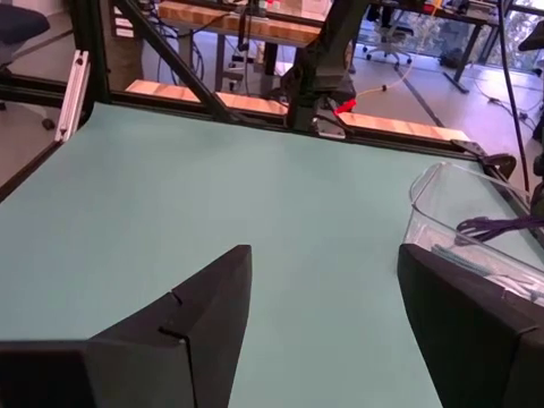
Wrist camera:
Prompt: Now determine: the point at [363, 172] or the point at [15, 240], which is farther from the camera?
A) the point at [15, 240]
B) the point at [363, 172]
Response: B)

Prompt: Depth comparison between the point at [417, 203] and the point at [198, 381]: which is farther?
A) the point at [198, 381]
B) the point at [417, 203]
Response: B)

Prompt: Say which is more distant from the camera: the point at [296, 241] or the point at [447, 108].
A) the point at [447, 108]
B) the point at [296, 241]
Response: A)

